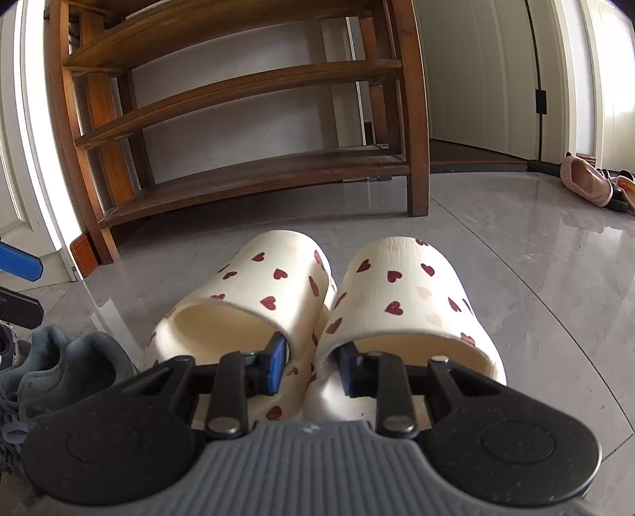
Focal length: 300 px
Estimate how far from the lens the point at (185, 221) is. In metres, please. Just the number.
0.678
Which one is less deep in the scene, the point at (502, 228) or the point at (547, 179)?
point at (502, 228)
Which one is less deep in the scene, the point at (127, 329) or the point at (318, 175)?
point at (127, 329)
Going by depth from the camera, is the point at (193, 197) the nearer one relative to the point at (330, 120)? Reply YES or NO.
YES
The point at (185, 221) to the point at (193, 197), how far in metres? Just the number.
0.213
